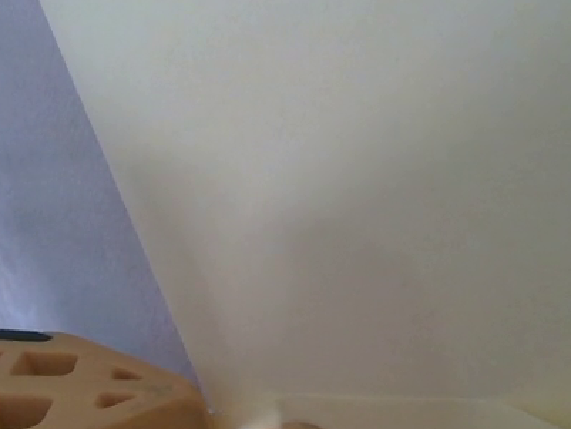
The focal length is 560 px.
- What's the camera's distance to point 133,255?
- About 11.3 centimeters
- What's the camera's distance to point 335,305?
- About 7.5 centimeters
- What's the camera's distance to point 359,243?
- About 6.8 centimeters
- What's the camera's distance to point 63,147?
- About 12.3 centimeters
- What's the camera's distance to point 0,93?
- About 14.0 centimeters
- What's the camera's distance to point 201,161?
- About 8.7 centimeters
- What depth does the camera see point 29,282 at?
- About 16.9 centimeters
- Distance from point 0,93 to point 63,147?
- About 3.2 centimeters
